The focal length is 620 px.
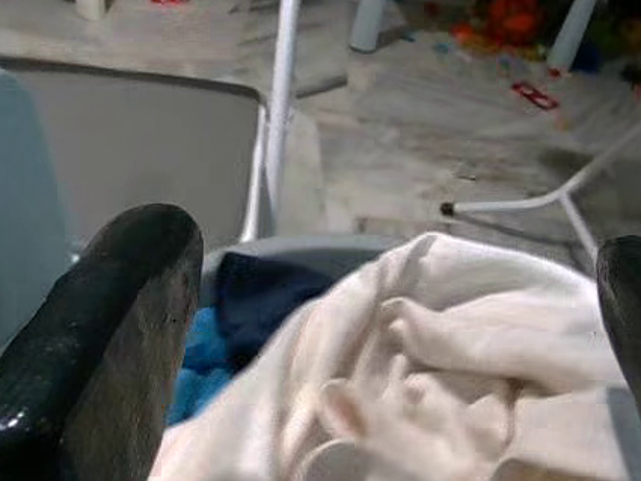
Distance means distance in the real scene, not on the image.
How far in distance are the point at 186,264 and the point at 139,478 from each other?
0.100 ft

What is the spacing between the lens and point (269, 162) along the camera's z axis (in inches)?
27.43

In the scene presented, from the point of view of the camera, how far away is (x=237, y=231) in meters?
0.582

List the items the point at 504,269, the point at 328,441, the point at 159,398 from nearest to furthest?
1. the point at 159,398
2. the point at 328,441
3. the point at 504,269

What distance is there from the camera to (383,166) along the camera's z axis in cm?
130.4

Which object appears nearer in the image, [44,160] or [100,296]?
[100,296]

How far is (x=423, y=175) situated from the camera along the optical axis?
130.7 cm

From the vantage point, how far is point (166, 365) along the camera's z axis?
0.091 m

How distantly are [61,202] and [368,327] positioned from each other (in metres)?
0.273

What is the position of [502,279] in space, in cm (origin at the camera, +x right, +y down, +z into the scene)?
(5.9, 1.3, 19.6)

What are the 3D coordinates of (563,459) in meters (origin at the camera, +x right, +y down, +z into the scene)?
(0.050, 0.045, 0.123)

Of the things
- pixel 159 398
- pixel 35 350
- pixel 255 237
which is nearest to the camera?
pixel 35 350

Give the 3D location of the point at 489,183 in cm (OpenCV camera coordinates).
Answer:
(37.6, -12.7, 133.0)

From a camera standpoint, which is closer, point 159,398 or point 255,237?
point 159,398

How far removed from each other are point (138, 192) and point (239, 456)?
485mm

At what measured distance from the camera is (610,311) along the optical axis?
0.098m

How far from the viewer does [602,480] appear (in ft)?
0.379

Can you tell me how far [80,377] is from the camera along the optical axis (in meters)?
0.062

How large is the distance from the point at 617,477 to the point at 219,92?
0.730 meters

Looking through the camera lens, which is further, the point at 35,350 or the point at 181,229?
the point at 181,229

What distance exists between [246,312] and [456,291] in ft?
0.448

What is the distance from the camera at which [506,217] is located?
1.258 meters

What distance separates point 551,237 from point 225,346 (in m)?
1.090
